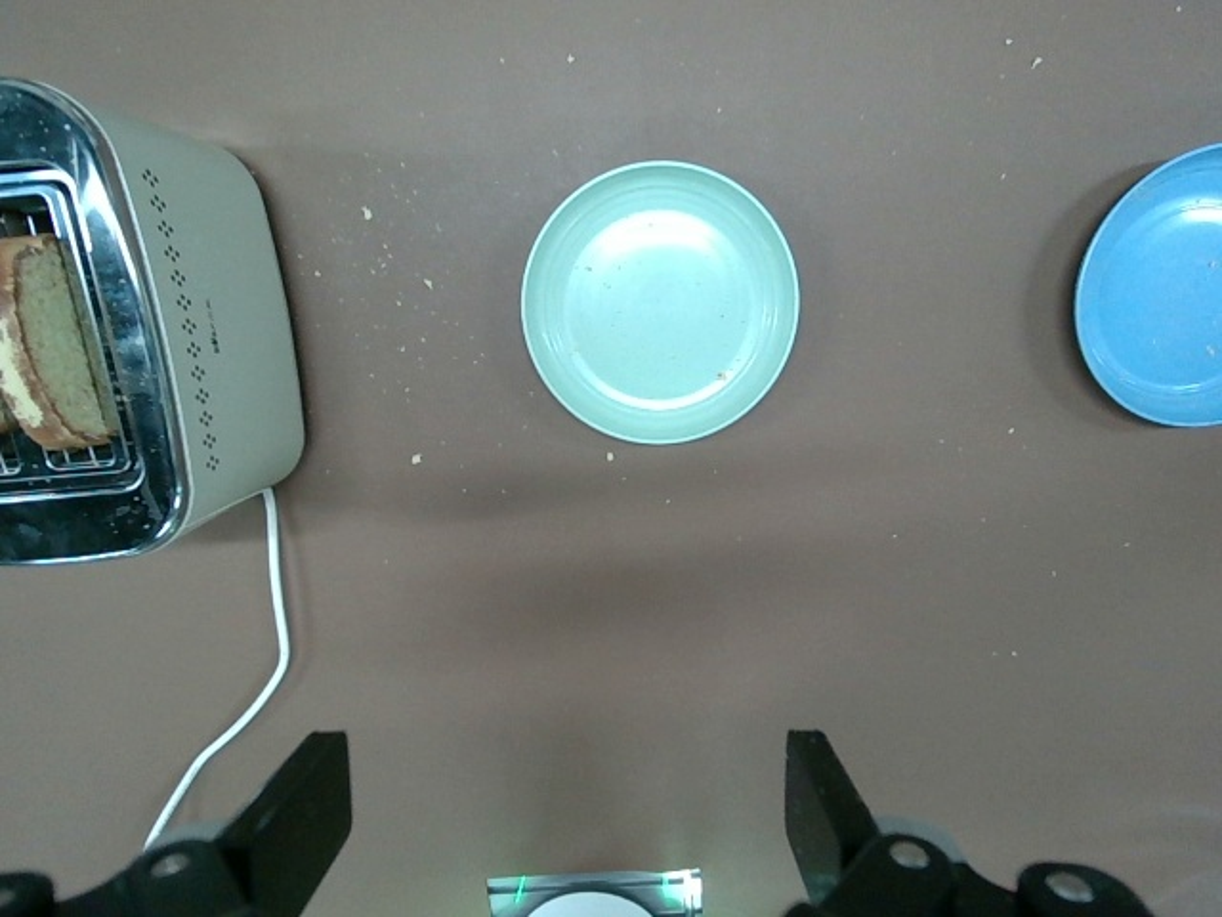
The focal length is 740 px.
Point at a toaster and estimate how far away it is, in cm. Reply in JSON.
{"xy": [155, 214], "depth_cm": 39.4}
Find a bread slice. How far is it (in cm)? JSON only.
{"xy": [48, 386], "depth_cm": 35.1}
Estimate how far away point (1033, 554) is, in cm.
59.7
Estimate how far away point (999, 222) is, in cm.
53.6
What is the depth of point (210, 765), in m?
0.64
